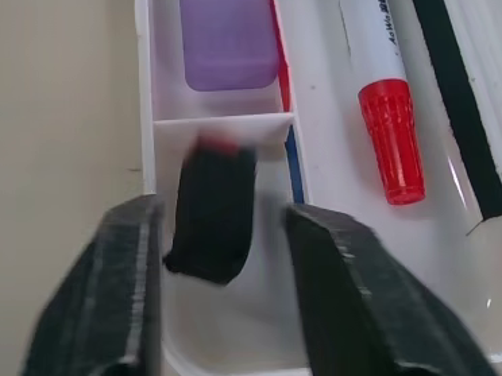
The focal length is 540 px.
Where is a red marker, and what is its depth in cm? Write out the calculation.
Position in the image: (363, 15)
Edges: (345, 27), (390, 15)
Size in the image = √((390 − 345)² + (27 − 15)²) = 47 px
Physical size ≈ 1.2 cm
Depth = focal length × physical size / size in the image = 540 × 1.2 / 47 = 13.8 cm
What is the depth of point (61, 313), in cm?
6.5
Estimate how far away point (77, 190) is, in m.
0.14
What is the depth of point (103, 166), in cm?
14.0
